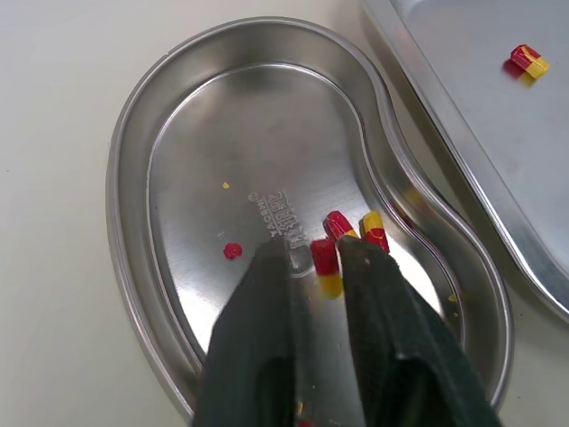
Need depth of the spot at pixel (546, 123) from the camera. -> 16.1 cm
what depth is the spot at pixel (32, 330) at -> 14.2 cm
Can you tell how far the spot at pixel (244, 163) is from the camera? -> 16.0 cm
